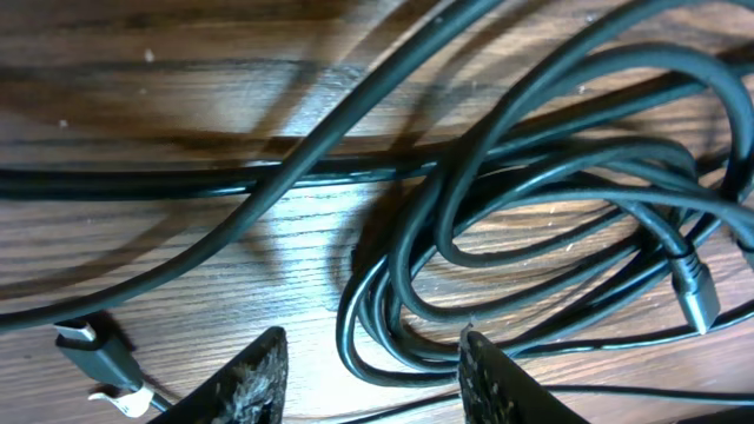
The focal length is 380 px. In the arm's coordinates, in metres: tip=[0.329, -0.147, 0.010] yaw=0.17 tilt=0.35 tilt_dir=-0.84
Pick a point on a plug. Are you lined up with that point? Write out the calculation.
Plug: pixel (695, 290)
Where the gripper would land: (369, 320)
Gap right in the picture ~ 0.094 m
Gap up in the picture ~ -0.001 m
Picture right, in the arm's axes = (cos(yaw), sin(yaw)) = (cos(0.17), sin(0.17)) = (0.986, 0.169)
Picture up, in the arm's axes = (-sin(yaw), cos(yaw)) = (-0.169, 0.986)
Move = gap right * picture right + gap up * picture up = 0.094 * (0.986, 0.169) + (-0.001) * (-0.169, 0.986) = (0.093, 0.015) m
Target = tip + move = (0.329, -0.147) + (0.093, 0.015) = (0.422, -0.132) m
Distance to move = sqrt(0.093**2 + 0.015**2) = 0.094 m
Lined up (within 0.02 m)? 0.094 >= 0.02, so no
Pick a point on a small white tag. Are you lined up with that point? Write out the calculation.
Small white tag: pixel (132, 404)
Where the gripper would land: (369, 320)
Gap right in the picture ~ -0.075 m
Gap up in the picture ~ -0.037 m
Picture right, in the arm's axes = (cos(yaw), sin(yaw)) = (cos(0.17), sin(0.17)) = (0.986, 0.169)
Picture up, in the arm's axes = (-sin(yaw), cos(yaw)) = (-0.169, 0.986)
Move = gap right * picture right + gap up * picture up = -0.075 * (0.986, 0.169) + (-0.037) * (-0.169, 0.986) = (-0.068, -0.049) m
Target = tip + move = (0.329, -0.147) + (-0.068, -0.049) = (0.261, -0.196) m
Distance to move = sqrt((-0.068)**2 + (-0.049)**2) = 0.084 m
Lined up (within 0.02 m)? 0.084 >= 0.02, so no
